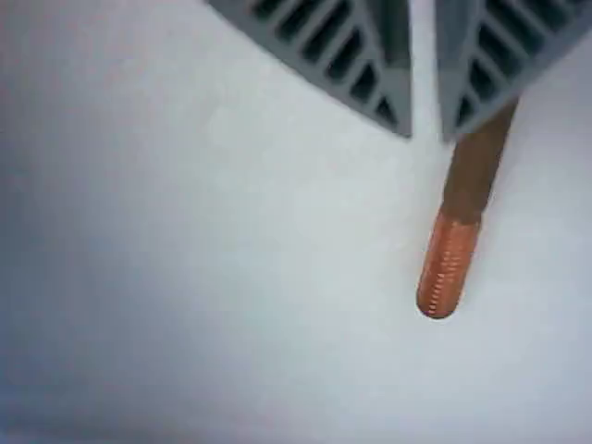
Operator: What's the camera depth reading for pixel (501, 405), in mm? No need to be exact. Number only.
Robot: 164
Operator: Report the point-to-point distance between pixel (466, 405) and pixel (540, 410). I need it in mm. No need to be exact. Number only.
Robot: 30
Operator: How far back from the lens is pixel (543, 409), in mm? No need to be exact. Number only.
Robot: 164
